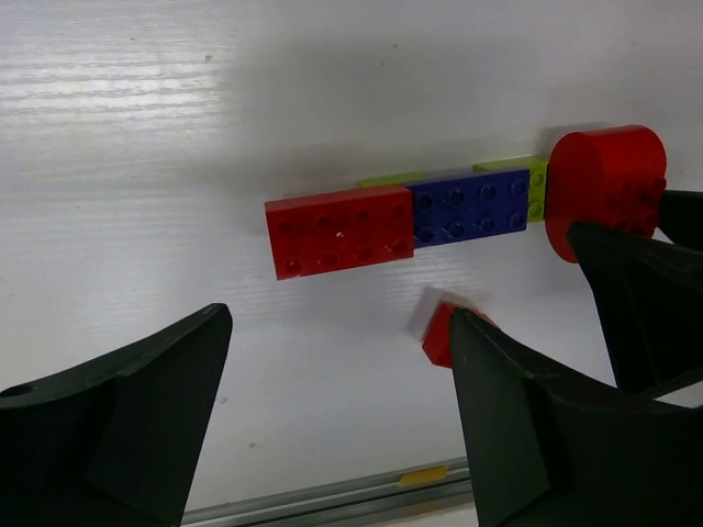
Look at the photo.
1. In three-dimensional space, how far apart are pixel 132,77 and pixel 416,295?
~177 mm
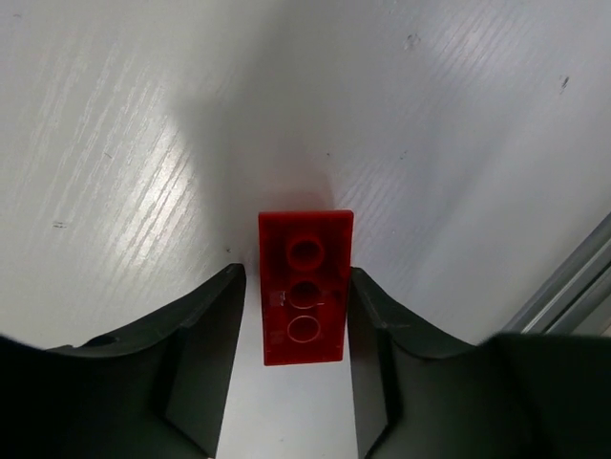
2. In three-dimensional space, how far apart are pixel 136,200 and pixel 265,69?
~66 mm
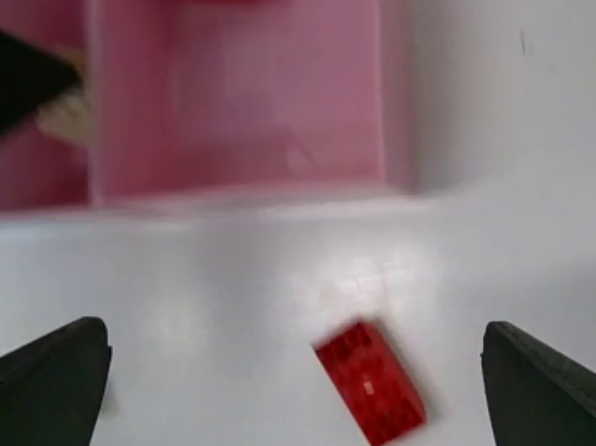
3. In three-dimensional space, how far apart are pixel 308,281 and pixel 544,76?
~165 mm
